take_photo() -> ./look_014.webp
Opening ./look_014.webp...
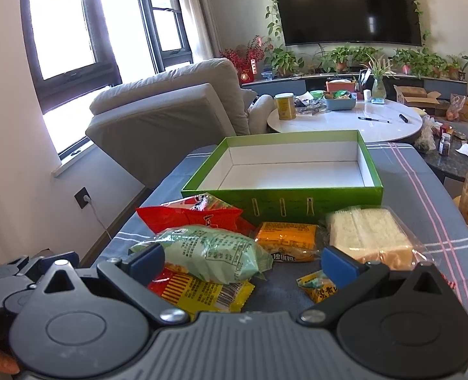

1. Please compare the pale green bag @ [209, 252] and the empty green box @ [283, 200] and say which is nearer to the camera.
It's the pale green bag.
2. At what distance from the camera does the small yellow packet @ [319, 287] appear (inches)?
Roughly 8.9 in from the viewpoint.
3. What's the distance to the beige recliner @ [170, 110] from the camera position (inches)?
Depth: 26.0 in.
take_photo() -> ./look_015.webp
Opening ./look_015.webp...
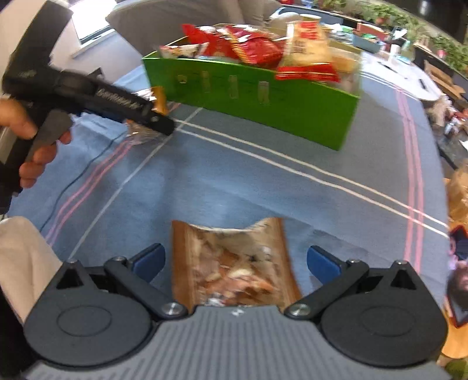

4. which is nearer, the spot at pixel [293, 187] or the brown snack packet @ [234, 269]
Going with the brown snack packet @ [234, 269].
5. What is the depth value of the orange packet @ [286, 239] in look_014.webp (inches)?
10.8 in.
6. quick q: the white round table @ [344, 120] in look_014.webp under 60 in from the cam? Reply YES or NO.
YES.
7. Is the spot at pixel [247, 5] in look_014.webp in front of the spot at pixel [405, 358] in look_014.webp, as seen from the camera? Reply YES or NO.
NO.
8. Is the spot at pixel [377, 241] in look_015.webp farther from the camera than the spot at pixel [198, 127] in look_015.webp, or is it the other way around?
The spot at pixel [198, 127] in look_015.webp is the more distant one.
